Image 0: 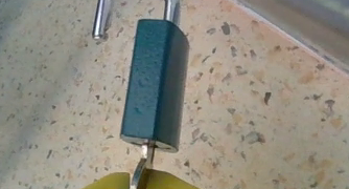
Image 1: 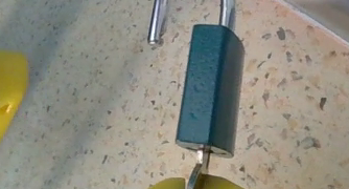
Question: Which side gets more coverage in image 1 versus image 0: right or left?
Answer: left

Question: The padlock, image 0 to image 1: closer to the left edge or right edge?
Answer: right edge

